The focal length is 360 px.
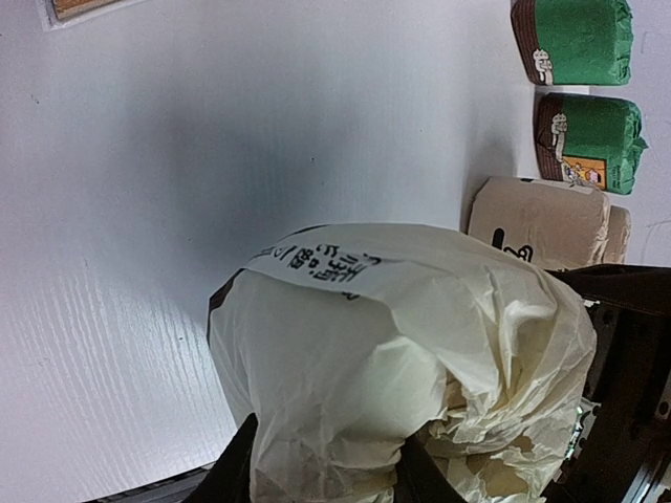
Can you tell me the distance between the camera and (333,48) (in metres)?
0.186

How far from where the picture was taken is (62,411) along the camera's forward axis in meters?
0.141

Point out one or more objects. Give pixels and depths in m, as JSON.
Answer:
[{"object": "roll", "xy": [398, 356], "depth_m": 0.059}]

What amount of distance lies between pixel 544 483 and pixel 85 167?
0.705 ft

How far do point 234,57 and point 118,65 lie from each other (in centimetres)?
5.7

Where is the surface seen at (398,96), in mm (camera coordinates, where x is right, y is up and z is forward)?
(49, 100, 224)

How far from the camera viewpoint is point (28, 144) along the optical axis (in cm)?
11.1

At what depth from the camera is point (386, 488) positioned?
0.217 feet

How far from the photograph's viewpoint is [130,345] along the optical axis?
0.160m

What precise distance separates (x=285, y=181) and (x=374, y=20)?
123 mm

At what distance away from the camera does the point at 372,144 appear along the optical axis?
22.1cm

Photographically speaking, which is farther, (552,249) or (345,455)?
(552,249)

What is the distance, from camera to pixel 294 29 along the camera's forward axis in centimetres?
16.9

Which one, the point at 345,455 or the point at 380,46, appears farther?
the point at 380,46

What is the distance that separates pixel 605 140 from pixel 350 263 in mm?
379

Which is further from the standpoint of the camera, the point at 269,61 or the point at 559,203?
the point at 559,203

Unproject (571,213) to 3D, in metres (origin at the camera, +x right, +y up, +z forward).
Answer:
(0.191, 0.025, 0.231)

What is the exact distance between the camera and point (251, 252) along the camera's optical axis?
7.46 inches
